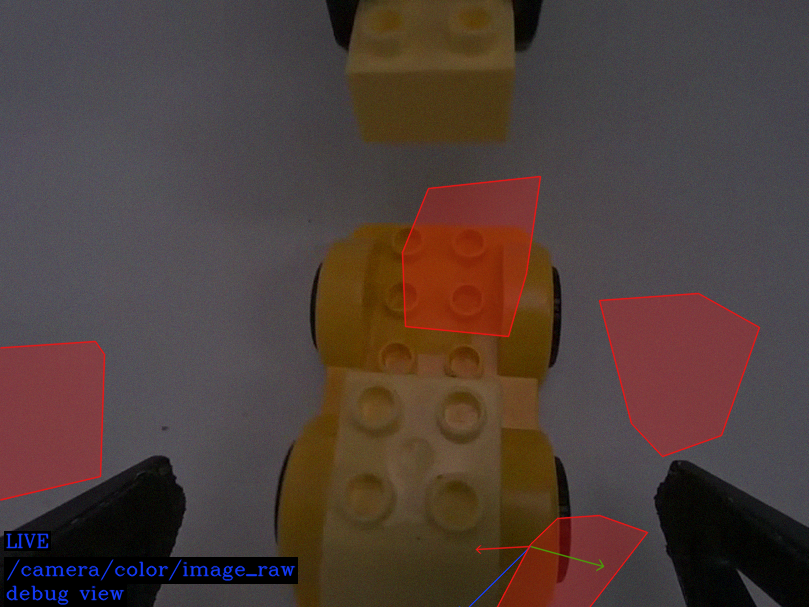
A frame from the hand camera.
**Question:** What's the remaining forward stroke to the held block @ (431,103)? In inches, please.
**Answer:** ~1.3 inches

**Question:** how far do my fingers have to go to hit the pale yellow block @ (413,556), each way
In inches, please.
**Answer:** left: 0.0 inches; down: 0.2 inches; back: 0.5 inches

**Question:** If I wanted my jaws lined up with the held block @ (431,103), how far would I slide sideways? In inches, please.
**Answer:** right: 0.1 inches

